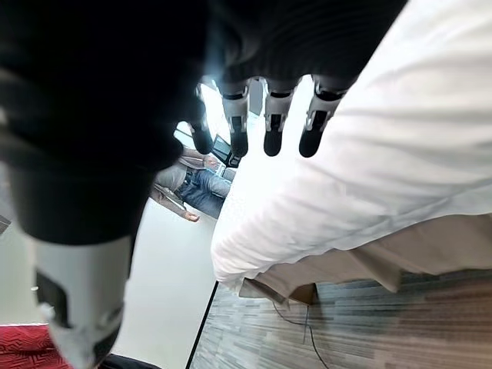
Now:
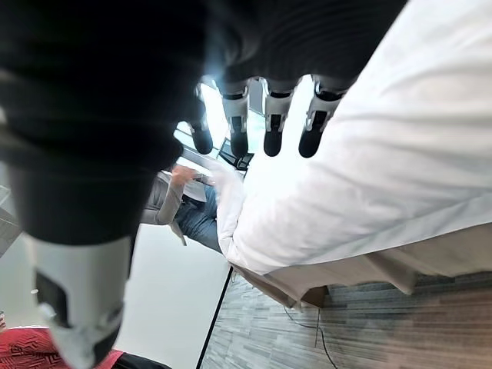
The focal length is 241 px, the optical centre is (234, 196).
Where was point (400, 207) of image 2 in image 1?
[385, 204]
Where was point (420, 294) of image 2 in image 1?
[406, 292]
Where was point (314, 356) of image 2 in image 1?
[302, 352]
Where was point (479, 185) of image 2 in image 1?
[461, 182]
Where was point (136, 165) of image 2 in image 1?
on the gripper
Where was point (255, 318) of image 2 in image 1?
[245, 315]
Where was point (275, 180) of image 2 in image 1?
[264, 177]
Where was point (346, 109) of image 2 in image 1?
hidden
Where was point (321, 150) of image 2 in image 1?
hidden
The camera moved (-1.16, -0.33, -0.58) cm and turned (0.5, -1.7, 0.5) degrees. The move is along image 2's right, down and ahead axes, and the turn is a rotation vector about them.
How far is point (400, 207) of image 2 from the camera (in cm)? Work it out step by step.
Same point in image 1: (385, 204)
Lens distortion: small
Corrected for the turn = (385, 204) rotated by (-0.5, 1.7, -0.5) degrees = (395, 205)
Parallax in x = 395 - 400 = -5 px, too small to triangulate
Depth ≈ 31.7 cm
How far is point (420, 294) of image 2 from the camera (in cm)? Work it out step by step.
Same point in image 1: (406, 292)
Lens distortion: small
Corrected for the turn = (406, 292) rotated by (-0.5, 1.7, -0.5) degrees = (419, 295)
Parallax in x = 419 - 420 = -1 px, too small to triangulate
Depth ≈ 71.6 cm
